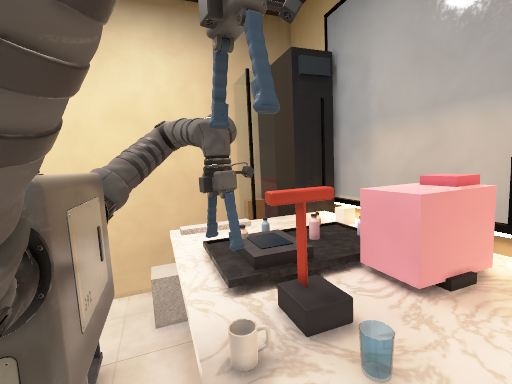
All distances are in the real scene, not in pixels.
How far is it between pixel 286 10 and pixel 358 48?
2087 mm

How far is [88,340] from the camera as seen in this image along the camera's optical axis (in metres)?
0.36

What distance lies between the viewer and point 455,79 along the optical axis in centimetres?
145.9

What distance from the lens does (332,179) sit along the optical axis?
248.8 cm

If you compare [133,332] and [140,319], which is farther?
[140,319]

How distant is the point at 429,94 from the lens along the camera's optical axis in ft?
5.25

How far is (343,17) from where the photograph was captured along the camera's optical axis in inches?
87.79

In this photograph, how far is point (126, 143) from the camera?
2.60 metres

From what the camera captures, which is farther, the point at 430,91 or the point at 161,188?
the point at 161,188

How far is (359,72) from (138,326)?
9.096 ft

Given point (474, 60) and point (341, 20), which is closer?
point (474, 60)

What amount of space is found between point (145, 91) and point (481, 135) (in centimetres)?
269.9

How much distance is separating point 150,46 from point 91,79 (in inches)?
25.49

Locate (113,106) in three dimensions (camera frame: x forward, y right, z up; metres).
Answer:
(2.529, -1.378, 0.827)

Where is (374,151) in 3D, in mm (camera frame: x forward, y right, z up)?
(2037, 923, 315)

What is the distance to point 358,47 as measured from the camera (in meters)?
2.10

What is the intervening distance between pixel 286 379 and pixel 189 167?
2485 millimetres

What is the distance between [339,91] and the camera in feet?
7.72

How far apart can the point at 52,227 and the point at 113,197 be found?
0.38m

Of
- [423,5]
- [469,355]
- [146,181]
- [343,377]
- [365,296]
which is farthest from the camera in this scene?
[146,181]

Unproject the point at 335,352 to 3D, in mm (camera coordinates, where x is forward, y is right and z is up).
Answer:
(649, 197, -398)

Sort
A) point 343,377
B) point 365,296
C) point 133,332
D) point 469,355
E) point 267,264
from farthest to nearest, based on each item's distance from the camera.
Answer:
point 133,332 > point 267,264 > point 365,296 > point 469,355 > point 343,377

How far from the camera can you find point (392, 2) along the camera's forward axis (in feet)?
5.85
